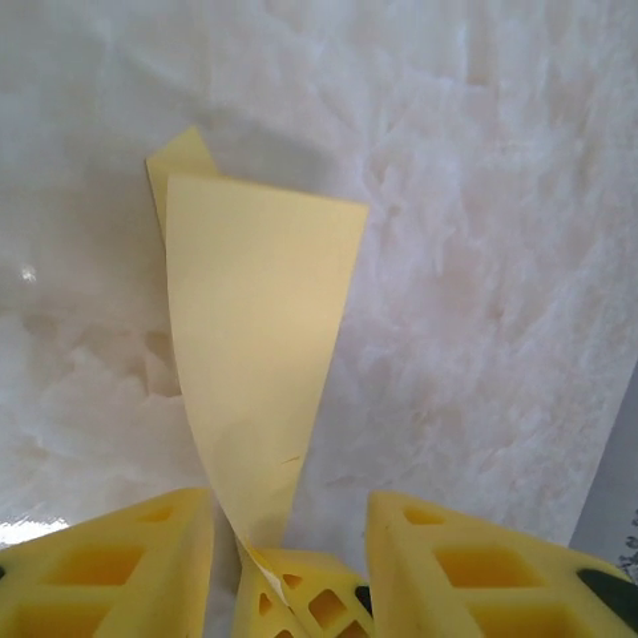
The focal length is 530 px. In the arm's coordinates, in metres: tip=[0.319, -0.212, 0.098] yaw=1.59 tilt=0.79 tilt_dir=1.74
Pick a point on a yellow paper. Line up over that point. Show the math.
Yellow paper: at (186, 153)
Where the gripper would land: (84, 370)
Offset right in the picture ≈ 0.039 m
Offset up in the picture ≈ 0.058 m
Picture right, in the arm's axes = (cos(yaw), sin(yaw)) = (cos(1.59), sin(1.59)) = (-0.019, 1.000)
Picture up, in the arm's axes = (-sin(yaw), cos(yaw)) = (-1.000, -0.019)
Move = offset right × picture right + offset up × picture up = 0.039 × (-0.019, 1.000) + 0.058 × (-1.000, -0.019) = (-0.059, 0.038) m
Goal = tip + move = (0.319, -0.212) + (-0.059, 0.038) = (0.260, -0.174) m
Distance to move = √((-0.059)² + 0.038²) = 0.070 m
Lined up already (within 0.02 m)? 0.070 ≥ 0.02, so no
